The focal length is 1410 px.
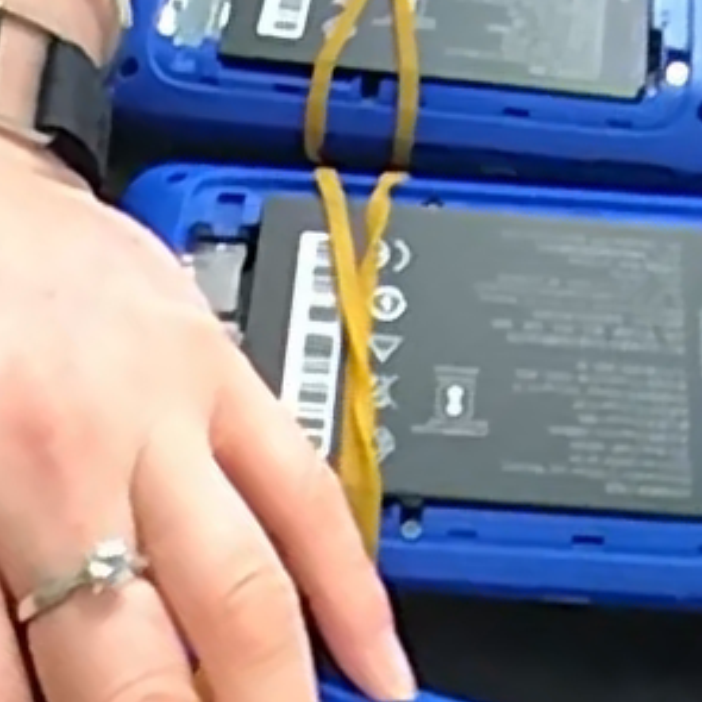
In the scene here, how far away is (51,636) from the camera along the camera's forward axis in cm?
20.8

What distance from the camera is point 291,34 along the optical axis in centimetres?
29.4

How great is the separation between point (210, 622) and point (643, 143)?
0.136 meters

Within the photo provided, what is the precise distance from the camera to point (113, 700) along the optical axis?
205mm

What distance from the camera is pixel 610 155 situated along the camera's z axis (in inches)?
11.25

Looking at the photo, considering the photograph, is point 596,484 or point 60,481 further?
point 596,484

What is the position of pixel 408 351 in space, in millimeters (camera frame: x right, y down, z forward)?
(11, 0, 259)

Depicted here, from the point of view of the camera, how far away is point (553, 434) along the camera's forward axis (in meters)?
0.251

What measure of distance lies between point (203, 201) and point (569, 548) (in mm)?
97

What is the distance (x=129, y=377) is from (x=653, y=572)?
9.6cm

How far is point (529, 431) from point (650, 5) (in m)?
0.103

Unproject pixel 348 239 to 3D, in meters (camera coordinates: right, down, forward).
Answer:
(0.000, -0.021, 0.269)

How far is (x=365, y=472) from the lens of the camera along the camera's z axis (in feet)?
0.814

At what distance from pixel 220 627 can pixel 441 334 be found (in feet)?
0.244

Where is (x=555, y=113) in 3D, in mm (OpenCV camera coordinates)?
(42, -49, 286)

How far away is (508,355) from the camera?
0.258 meters

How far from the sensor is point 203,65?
0.295m

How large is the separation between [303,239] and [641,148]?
73mm

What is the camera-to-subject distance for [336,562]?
237 millimetres
